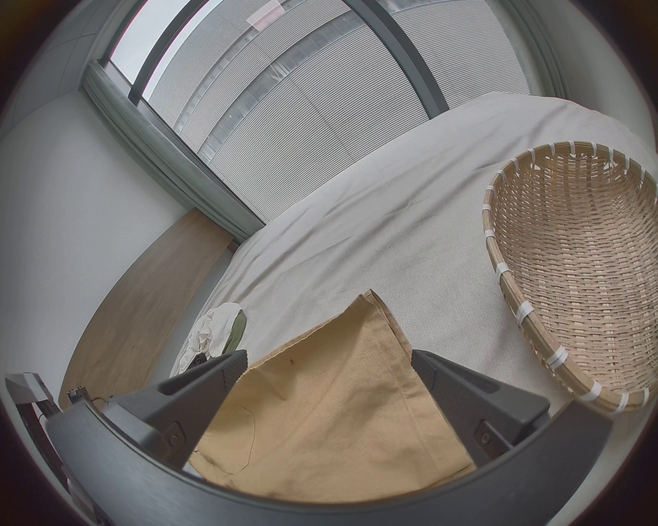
How far apart, point to point, are the spot at (325, 325) and the spot at (458, 313)?
[a] 15.4 centimeters [b] 7.8 centimeters [c] 2.0 centimeters [d] 4.0 centimeters
a
distance from camera to the spot at (305, 401)?
[a] 27.3 centimeters [b] 18.9 centimeters
b
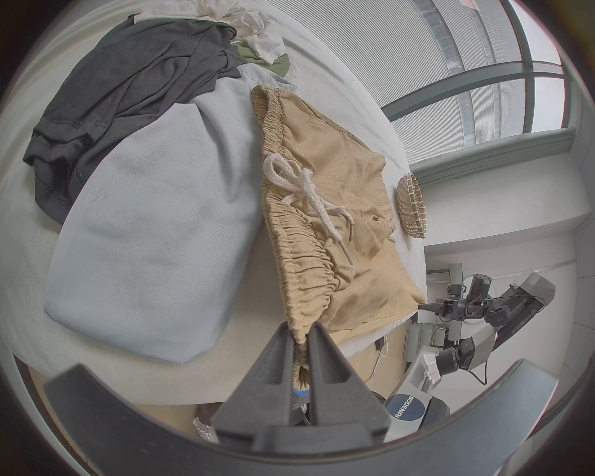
How far apart, point to point, are the spot at (226, 350) and the spot at (159, 298)?
[a] 9.3 centimeters [b] 19.1 centimeters
a
distance from camera to the spot at (233, 161)?
[a] 7.3 centimeters [b] 59.7 centimeters [c] 29.7 centimeters [d] 14.7 centimeters
d
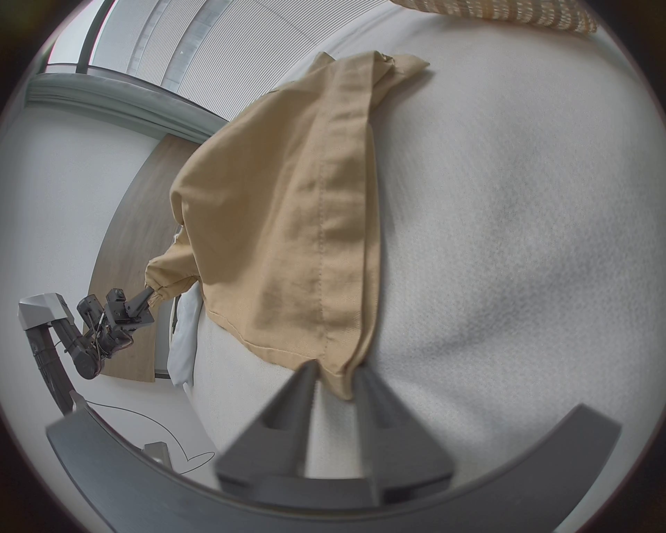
How far apart, point to point, are the spot at (432, 187) and the spot at (380, 153)?
[a] 1.8 centimeters [b] 3.9 centimeters
b
distance from camera to the spot at (222, 147)?
[a] 20.5 centimeters [b] 11.0 centimeters [c] 38.2 centimeters
b
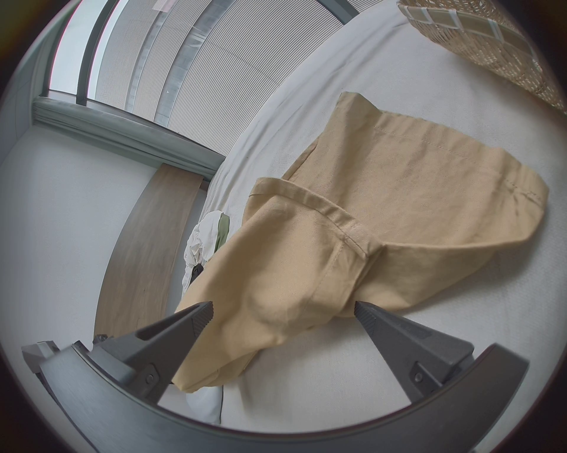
How far apart, point to point, are the spot at (204, 189) and the spot at (301, 341)?
[a] 136.0 centimeters [b] 237.8 centimeters
a
distance from camera to the spot at (187, 257)?
[a] 48.8 centimeters [b] 32.5 centimeters
a
